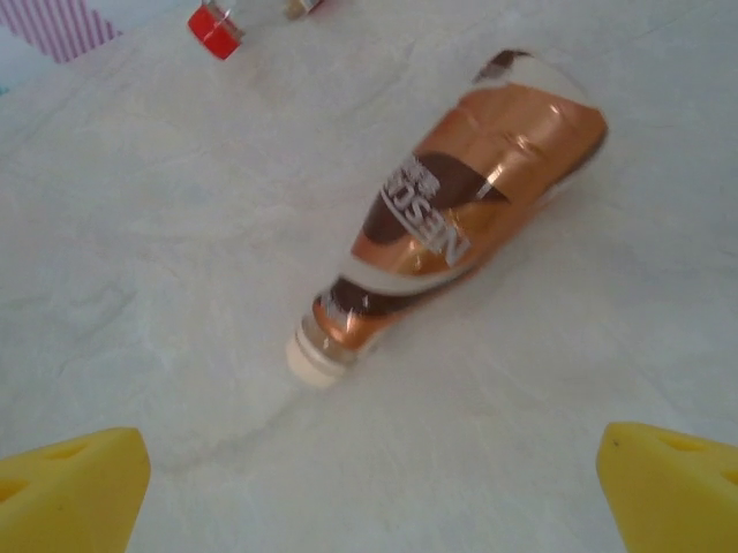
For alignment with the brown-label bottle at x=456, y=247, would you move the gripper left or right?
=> Right.
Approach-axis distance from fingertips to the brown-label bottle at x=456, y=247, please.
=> About 4 in.
